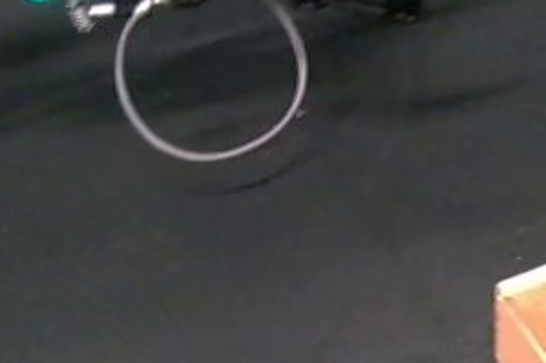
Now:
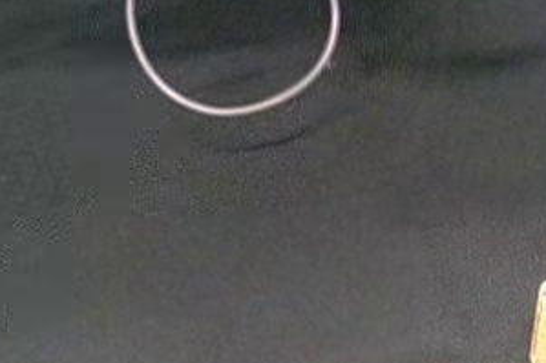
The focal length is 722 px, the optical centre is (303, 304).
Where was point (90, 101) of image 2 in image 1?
[83, 157]
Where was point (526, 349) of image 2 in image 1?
[492, 346]
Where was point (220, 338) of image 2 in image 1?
[215, 358]
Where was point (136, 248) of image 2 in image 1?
[133, 285]
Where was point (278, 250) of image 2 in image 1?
[264, 277]
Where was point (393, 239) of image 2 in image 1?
[367, 261]
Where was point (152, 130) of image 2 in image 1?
[142, 180]
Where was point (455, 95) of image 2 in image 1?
[415, 133]
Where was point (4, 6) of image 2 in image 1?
out of view
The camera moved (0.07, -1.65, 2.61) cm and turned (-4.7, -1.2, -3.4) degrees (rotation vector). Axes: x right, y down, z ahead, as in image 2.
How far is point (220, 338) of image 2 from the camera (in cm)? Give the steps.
In image 1: (215, 358)
Lens distortion: small
Without the rotation = (215, 358) rotated by (4.7, 1.2, 3.4) degrees = (229, 294)
Shift in y = 294 - 338 = -44 px
Pixels from centre = 294 - 304 = -10 px
Depth = (focal length × move down - pixels from centre × move ahead) / shift = (722 × (-1.65) - (-10) × 2.61) / (-44) = (-1191.3 - (-26.1)) / (-44) = -1165.2 / (-44) = 26.5 cm
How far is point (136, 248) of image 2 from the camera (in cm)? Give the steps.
In image 1: (133, 285)
Lens distortion: small
Without the rotation = (133, 285) rotated by (4.7, 1.2, 3.4) degrees = (151, 216)
Shift in y = 216 - 248 = -32 px
Pixels from centre = 216 - 304 = -88 px
Depth = (focal length × move down - pixels from centre × move ahead) / shift = (722 × (-1.65) - (-88) × 2.61) / (-32) = (-1191.3 - (-229.68)) / (-32) = -961.62 / (-32) = 30.1 cm
